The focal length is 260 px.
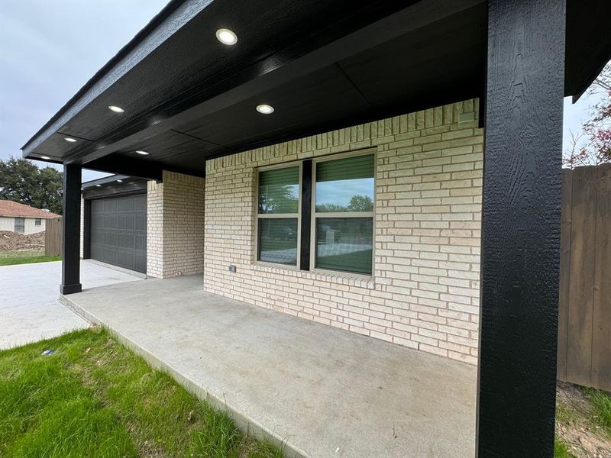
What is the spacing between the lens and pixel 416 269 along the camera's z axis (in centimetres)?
262

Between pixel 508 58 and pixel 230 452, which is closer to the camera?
pixel 508 58

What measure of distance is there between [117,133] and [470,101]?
398 centimetres

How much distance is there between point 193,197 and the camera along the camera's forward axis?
6.39 metres

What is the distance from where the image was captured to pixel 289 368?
2217mm

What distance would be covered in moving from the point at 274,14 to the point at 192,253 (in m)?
5.88

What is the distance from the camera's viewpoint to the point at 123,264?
23.7 feet

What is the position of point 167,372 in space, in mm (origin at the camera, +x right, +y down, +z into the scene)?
(-1200, 1253, 2238)

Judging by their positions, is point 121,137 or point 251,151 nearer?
point 121,137

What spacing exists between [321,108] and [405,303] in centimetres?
224

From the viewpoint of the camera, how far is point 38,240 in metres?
16.0

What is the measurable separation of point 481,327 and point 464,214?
5.62 feet

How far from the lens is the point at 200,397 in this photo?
1.94 meters

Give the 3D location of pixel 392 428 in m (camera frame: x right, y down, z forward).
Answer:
(0.54, 1.22, 1.58)

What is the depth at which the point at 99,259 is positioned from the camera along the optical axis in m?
8.41

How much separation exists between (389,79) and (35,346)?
4.43m

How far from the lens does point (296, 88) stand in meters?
2.38

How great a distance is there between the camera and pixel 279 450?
148cm

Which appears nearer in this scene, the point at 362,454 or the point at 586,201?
the point at 362,454

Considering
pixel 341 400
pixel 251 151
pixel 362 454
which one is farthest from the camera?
pixel 251 151

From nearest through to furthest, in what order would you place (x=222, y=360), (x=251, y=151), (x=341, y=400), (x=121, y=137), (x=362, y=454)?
(x=362, y=454) < (x=341, y=400) < (x=222, y=360) < (x=121, y=137) < (x=251, y=151)

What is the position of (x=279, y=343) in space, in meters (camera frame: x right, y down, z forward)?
(-0.27, 1.19, 2.67)

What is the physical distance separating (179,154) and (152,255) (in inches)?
107
